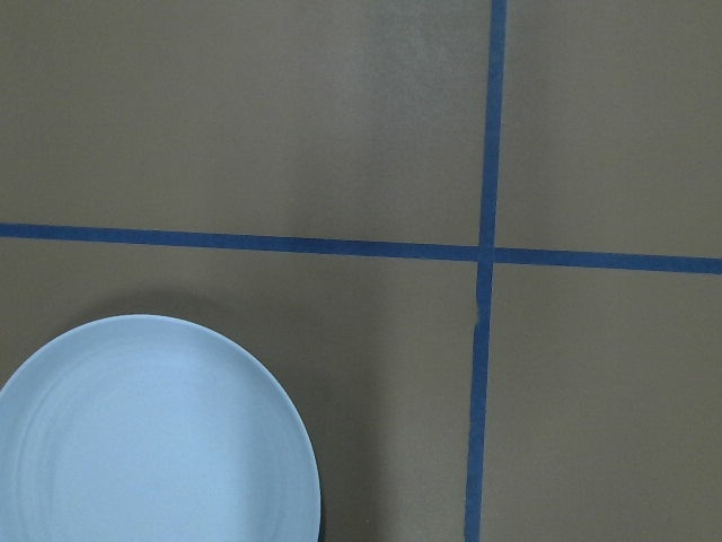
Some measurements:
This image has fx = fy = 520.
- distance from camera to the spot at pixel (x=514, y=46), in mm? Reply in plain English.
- The spot at pixel (x=514, y=46) has a depth from the camera of 351 mm.
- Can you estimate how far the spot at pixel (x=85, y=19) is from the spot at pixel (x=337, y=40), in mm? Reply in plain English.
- The estimated distance from the spot at pixel (x=85, y=19) to the spot at pixel (x=337, y=40) is 187 mm.
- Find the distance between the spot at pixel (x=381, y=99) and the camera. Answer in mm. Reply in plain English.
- The spot at pixel (x=381, y=99) sits 357 mm from the camera.
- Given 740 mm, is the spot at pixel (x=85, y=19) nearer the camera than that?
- yes
